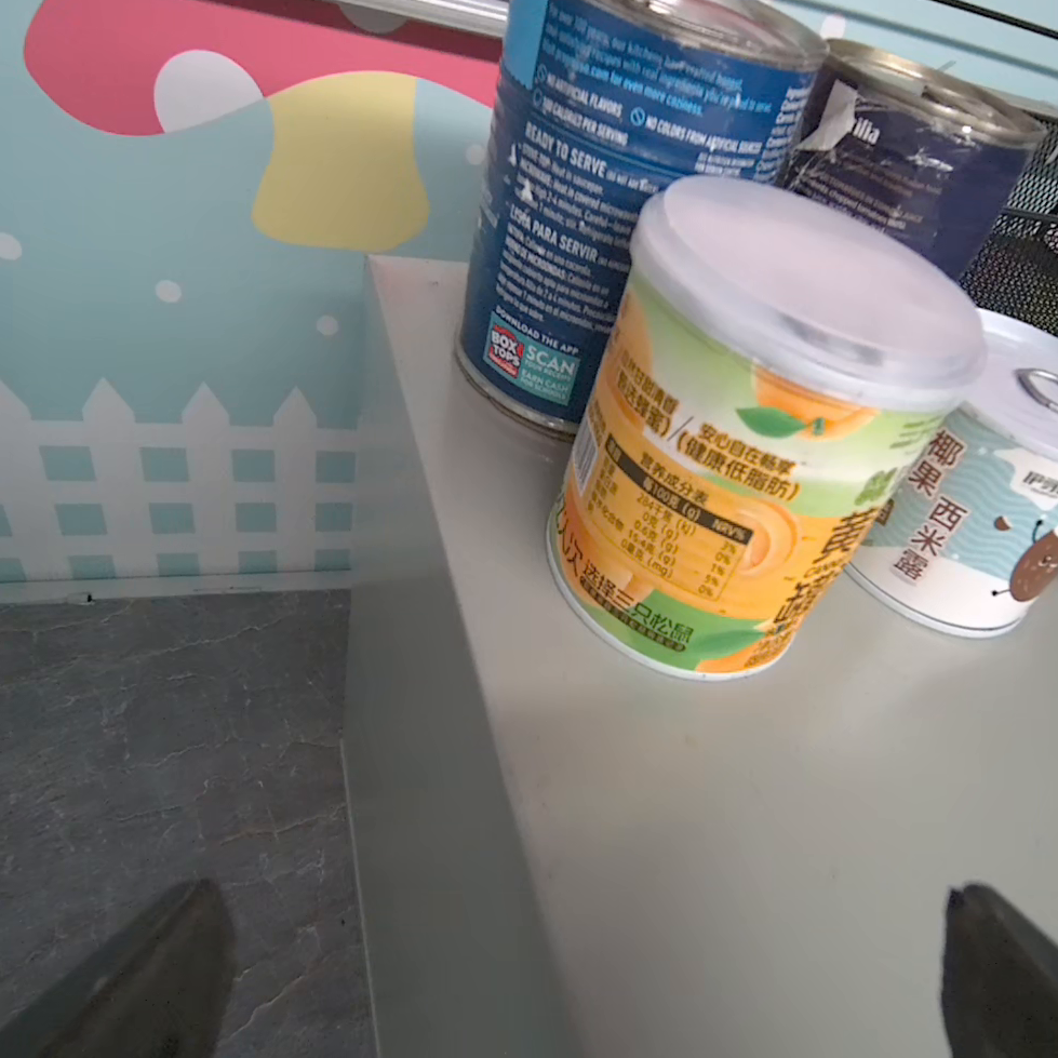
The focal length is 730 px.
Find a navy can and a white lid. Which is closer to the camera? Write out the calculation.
Navy can: at (656, 70), depth ≈ 16.7 cm
White lid: at (793, 282), depth ≈ 13.7 cm
Depths: 13.7 < 16.7
Answer: white lid
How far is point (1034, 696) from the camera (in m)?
0.207
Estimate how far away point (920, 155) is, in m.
0.207
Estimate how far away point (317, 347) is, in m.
0.511
